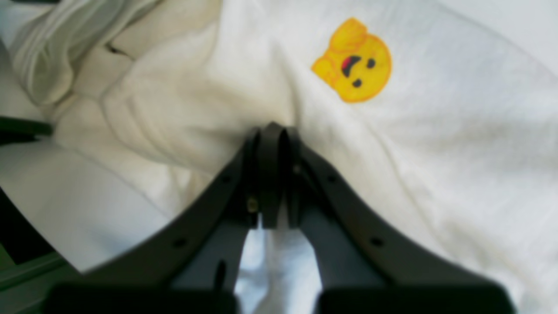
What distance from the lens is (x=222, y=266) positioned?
7.3 cm

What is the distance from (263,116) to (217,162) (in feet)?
0.116

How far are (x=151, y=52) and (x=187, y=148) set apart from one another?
2.44 inches

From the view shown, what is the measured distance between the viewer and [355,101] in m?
0.126

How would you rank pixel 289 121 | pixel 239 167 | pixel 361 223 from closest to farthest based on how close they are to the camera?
pixel 361 223 < pixel 239 167 < pixel 289 121

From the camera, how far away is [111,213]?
0.529 feet

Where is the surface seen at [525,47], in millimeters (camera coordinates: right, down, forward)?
(114, -51, 109)

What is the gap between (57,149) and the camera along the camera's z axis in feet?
0.532

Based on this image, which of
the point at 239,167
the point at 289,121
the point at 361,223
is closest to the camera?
the point at 361,223

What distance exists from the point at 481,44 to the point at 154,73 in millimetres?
174

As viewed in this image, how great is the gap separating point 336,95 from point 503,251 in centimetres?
11.6

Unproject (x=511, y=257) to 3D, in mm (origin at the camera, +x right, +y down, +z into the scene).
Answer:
(118, 51, 119)

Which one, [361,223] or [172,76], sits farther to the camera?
[172,76]

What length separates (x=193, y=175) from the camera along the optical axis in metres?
0.146

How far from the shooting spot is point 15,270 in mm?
185

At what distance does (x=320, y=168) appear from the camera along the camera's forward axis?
0.089 metres

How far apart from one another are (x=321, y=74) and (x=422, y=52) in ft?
0.164

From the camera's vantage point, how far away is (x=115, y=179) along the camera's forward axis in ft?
0.513

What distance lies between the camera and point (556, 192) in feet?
0.373

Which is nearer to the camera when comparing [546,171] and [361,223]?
[361,223]

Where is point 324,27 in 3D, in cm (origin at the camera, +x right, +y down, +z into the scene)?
(2.3, -6.8, 12.6)

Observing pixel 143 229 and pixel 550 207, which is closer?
pixel 550 207

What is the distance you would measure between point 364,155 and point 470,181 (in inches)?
2.15
